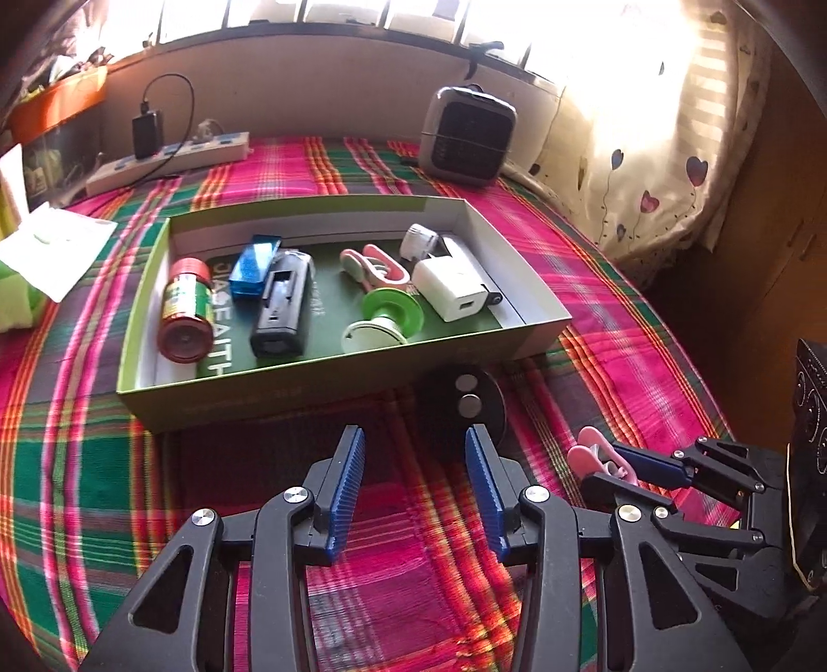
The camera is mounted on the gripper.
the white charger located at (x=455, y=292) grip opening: 4.7 centimetres
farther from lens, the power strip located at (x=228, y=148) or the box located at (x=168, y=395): the power strip
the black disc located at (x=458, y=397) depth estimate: 14.5 centimetres
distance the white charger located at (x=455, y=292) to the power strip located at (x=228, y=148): 36.5 centimetres
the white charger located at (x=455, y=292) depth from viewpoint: 18.6 centimetres
